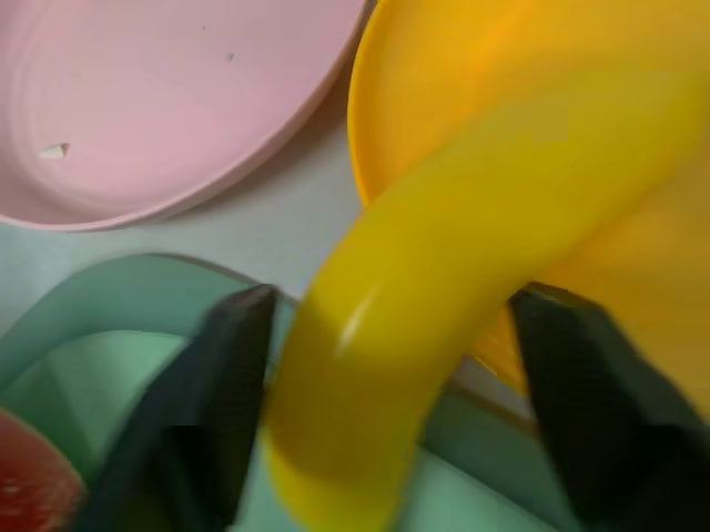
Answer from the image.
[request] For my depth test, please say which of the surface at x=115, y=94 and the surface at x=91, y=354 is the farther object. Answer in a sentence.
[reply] Out of the surface at x=115, y=94 and the surface at x=91, y=354, the one further from the camera is the surface at x=115, y=94.
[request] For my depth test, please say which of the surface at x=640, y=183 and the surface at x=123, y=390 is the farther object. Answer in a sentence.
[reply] Out of the surface at x=640, y=183 and the surface at x=123, y=390, the one further from the camera is the surface at x=123, y=390.
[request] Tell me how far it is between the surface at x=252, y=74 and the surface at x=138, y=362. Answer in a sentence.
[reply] A straight line from the surface at x=252, y=74 to the surface at x=138, y=362 would be 11.3 centimetres long.
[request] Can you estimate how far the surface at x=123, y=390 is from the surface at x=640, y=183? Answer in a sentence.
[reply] Measured in 3D, the distance from the surface at x=640, y=183 to the surface at x=123, y=390 is 16.1 centimetres.
